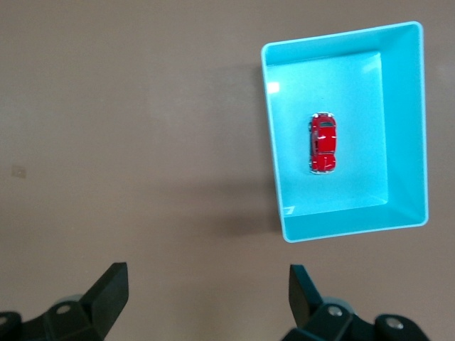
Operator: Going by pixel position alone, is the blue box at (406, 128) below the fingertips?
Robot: No.
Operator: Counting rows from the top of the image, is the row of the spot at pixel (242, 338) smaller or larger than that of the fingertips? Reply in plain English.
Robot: The row number is larger for the spot at pixel (242, 338).
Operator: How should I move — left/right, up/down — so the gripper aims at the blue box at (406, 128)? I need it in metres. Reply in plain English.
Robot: That's 0.313 metres right and 0.098 metres up.
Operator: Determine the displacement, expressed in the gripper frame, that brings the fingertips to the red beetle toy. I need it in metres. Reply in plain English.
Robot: 0.181 metres right, 0.070 metres up and 0.338 metres forward to get there.
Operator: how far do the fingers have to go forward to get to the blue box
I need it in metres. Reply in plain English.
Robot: About 0.307 metres along the axis.
